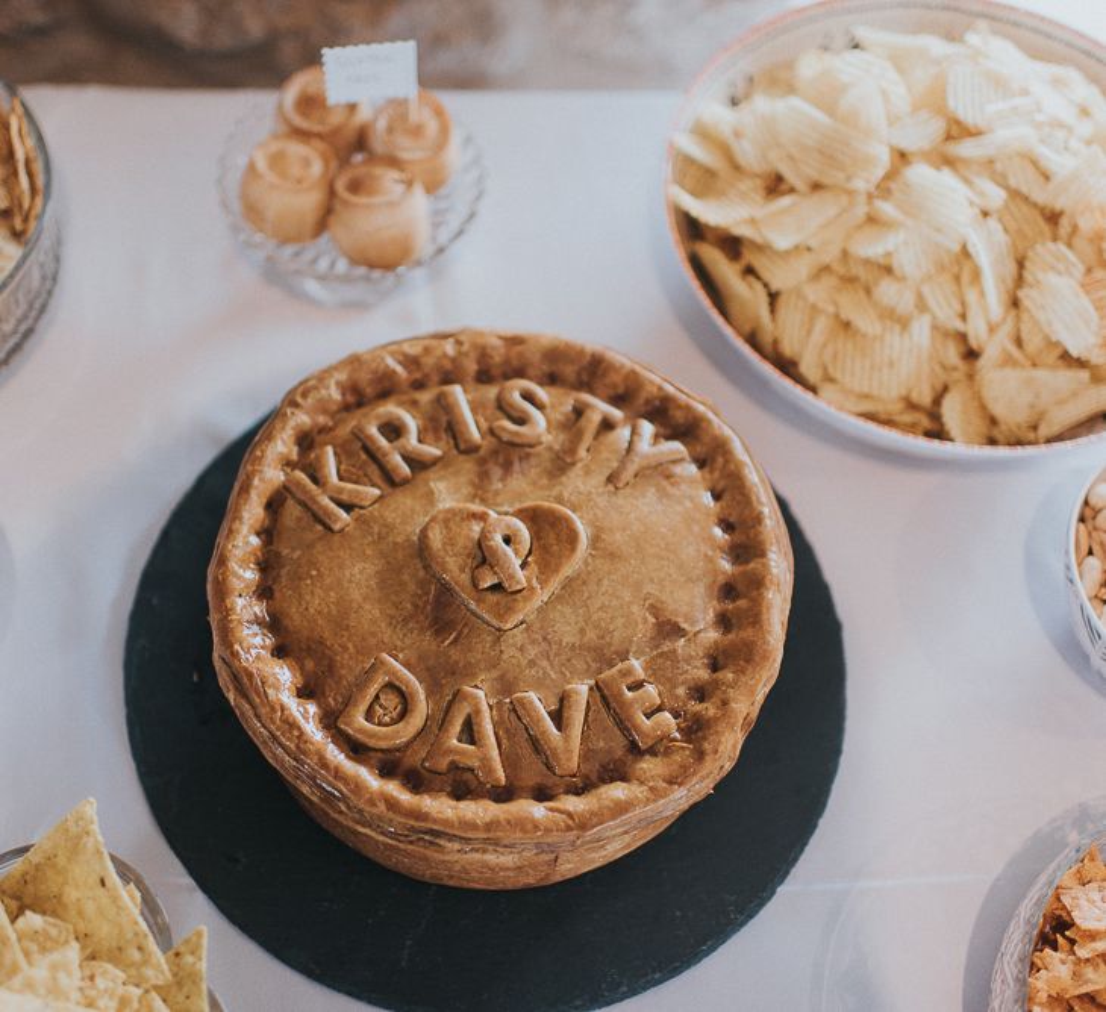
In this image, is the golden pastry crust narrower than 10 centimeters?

no

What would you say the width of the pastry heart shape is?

7.3 centimeters

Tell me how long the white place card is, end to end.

4.9 centimeters

